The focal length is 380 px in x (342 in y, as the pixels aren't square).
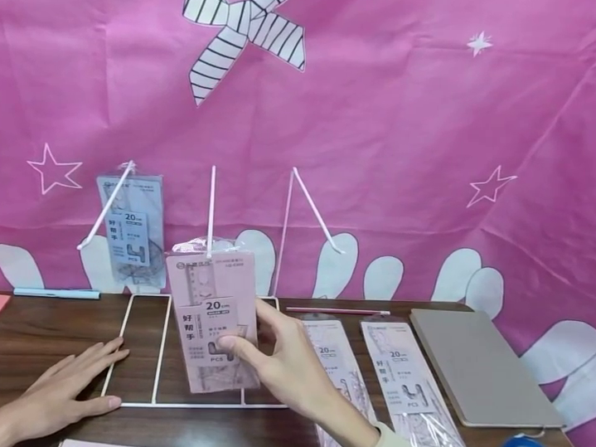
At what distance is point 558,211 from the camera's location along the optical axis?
0.562 meters

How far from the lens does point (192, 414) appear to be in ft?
1.616

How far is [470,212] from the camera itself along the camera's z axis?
0.634m

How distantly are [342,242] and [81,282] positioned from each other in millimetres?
441

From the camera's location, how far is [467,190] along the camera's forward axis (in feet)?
1.976

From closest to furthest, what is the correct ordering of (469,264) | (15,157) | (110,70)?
1. (110,70)
2. (15,157)
3. (469,264)

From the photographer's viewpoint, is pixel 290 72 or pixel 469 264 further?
pixel 469 264

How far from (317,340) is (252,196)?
27.6 centimetres

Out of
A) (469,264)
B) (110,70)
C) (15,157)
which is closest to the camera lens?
(110,70)

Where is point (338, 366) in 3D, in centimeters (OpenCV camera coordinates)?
(5.8, 23.6, 58.6)

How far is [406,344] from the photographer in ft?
2.130

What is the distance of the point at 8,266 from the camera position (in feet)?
1.831

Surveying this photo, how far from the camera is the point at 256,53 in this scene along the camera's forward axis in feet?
1.402

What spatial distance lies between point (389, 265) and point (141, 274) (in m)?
0.416

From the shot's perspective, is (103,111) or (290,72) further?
(290,72)

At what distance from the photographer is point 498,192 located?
2.046ft

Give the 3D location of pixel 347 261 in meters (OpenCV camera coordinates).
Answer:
(0.083, 0.073, 0.674)

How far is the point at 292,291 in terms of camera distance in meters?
0.696

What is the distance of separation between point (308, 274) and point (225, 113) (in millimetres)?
347

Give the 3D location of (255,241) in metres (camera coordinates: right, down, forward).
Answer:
(-0.069, 0.033, 0.619)

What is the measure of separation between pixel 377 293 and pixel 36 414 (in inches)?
21.92

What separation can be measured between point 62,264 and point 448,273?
0.666m
